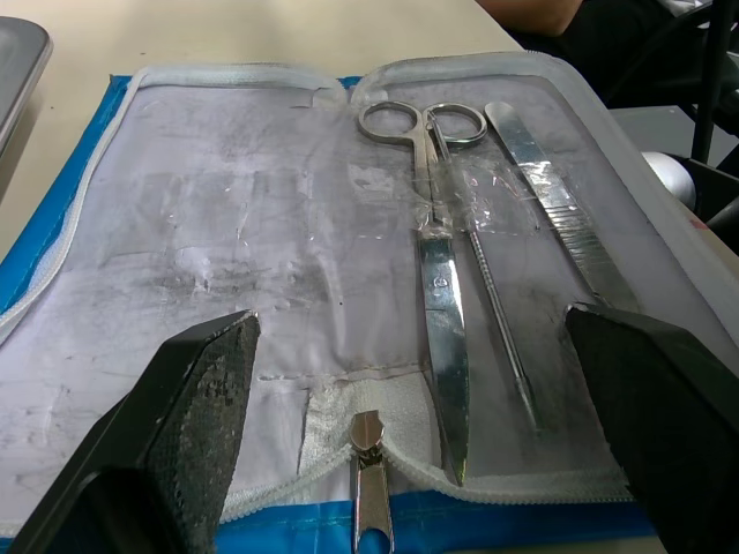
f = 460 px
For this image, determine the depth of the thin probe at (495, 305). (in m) 0.114
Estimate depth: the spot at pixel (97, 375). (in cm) 10.8
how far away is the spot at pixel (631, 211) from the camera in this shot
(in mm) 130
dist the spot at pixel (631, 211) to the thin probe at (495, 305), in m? 0.053
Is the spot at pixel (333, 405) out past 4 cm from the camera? yes
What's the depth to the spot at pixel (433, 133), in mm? 164
